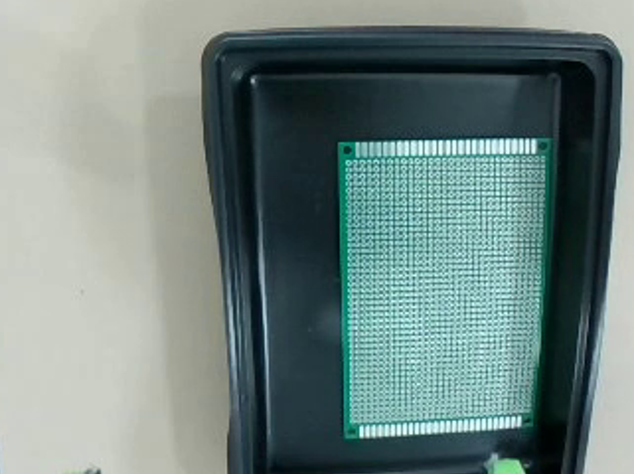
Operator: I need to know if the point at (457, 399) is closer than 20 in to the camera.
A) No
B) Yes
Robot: B
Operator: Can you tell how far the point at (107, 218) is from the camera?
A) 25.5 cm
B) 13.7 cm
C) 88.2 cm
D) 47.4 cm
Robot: A
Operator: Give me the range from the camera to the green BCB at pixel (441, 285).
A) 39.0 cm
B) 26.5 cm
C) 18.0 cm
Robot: B
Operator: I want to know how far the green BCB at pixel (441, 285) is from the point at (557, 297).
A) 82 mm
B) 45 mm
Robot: B
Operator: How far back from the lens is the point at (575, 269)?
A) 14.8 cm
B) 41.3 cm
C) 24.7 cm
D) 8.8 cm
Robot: C
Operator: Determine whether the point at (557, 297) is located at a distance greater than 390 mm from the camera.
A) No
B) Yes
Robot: A
